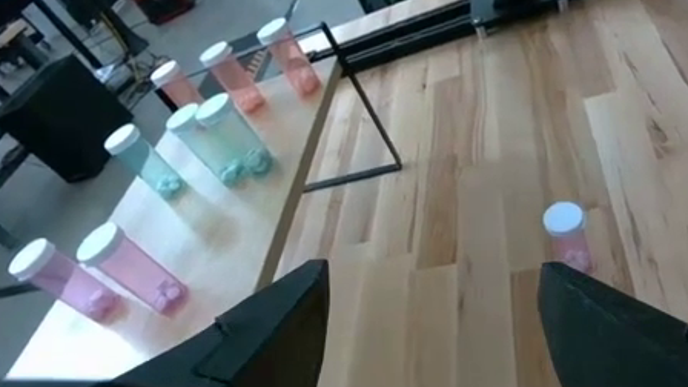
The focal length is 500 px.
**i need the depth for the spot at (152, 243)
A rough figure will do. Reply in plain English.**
Looking through the camera, the spot at (152, 243) is about 15 in away.

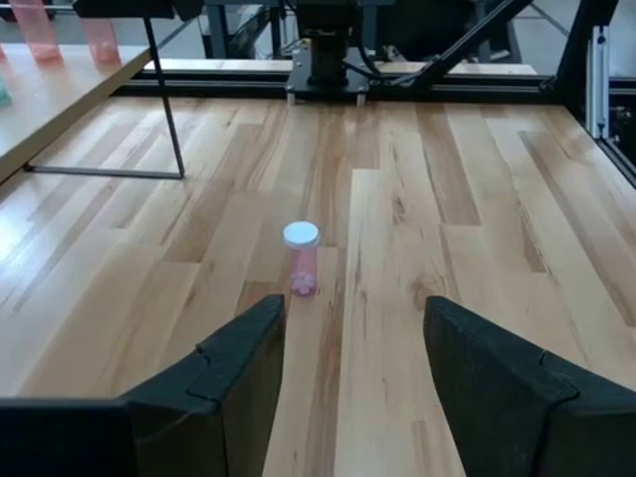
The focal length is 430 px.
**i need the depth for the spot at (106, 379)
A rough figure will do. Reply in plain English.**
Looking through the camera, the spot at (106, 379) is about 12 in away.

